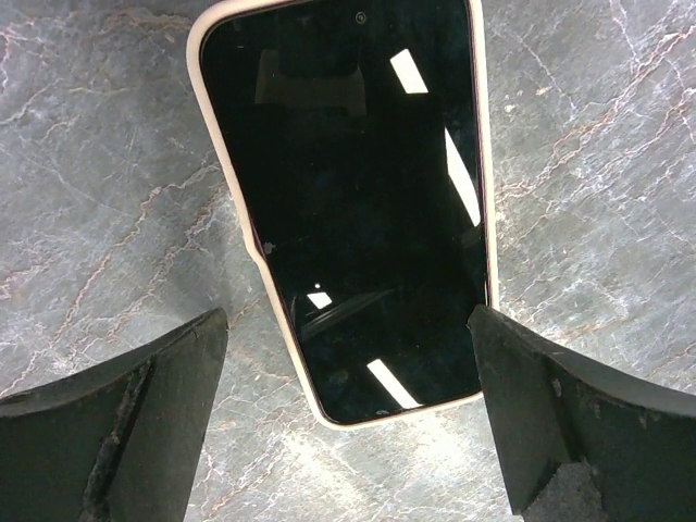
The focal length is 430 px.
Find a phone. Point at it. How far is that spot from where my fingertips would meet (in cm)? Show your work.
Where the fingertips would meet: pixel (349, 316), depth: about 14.9 cm
Phone: pixel (344, 108), depth: about 11.5 cm
Ahead = object depth - fingertip depth = 11.5 - 14.9 = -3.4 cm
Right of the fingertips: about -0.1 cm
Down from the fingertips: about -6.0 cm
Total distance = sqrt(ahead^2 + right^2 + down^2) = sqrt((-3.4)^2 + (-0.1)^2 + (-6.0)^2) = 6.9 cm
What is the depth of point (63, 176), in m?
0.127
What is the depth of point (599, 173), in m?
0.142
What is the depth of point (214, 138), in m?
0.115
